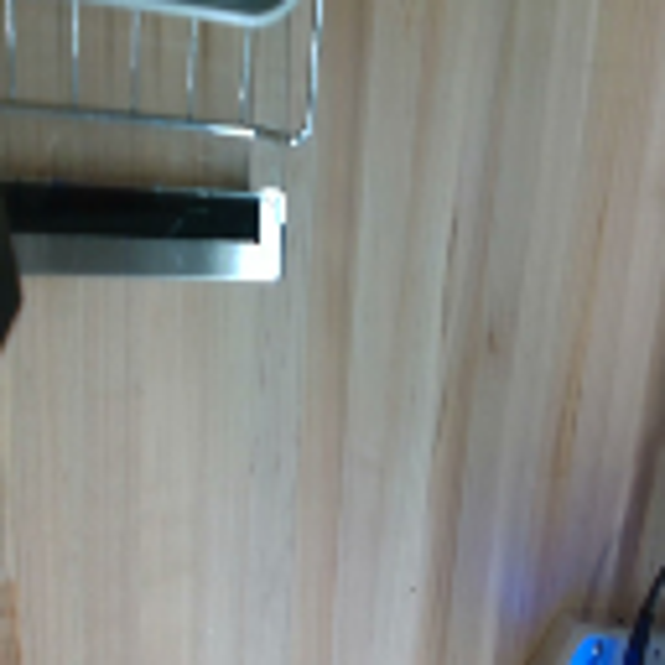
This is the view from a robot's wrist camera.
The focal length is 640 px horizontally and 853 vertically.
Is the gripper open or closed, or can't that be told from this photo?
Can't be told from this view
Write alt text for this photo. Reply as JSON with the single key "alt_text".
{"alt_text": "A blurry view of a wood-grain surface with a metal wire rack and a black and silver object at the upper left, and something blue with a dark cable at the lower right."}
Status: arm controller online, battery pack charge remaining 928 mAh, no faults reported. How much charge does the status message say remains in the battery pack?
The battery pack has 928 mAh of charge remaining.
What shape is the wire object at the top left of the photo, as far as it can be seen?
It looks like part of a rectangular rack or basket with a rounded corner and evenly spaced bars.
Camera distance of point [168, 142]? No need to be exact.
Approximately 34 cm.
